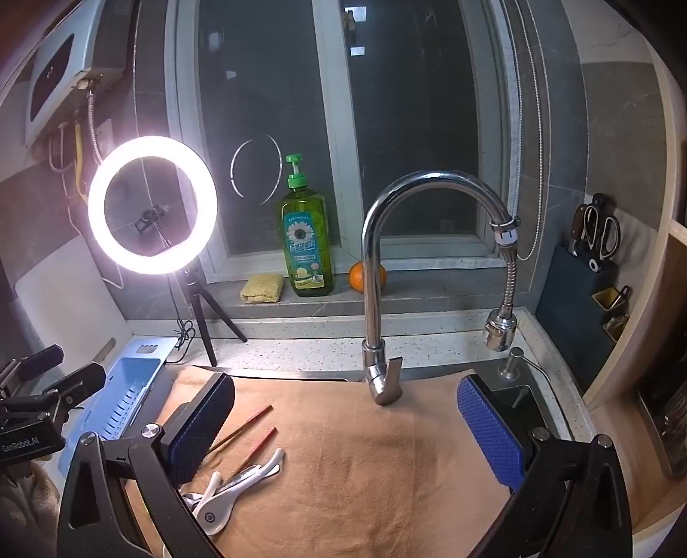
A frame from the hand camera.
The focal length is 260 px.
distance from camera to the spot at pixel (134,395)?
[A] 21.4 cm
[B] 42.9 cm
[B]
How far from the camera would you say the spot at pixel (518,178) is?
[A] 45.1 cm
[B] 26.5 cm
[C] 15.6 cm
[A]
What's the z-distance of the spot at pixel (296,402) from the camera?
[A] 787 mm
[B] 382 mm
[B]
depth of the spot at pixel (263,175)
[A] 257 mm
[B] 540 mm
[B]
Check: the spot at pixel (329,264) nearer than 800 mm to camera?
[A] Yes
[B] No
[A]
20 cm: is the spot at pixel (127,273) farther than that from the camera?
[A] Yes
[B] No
[A]
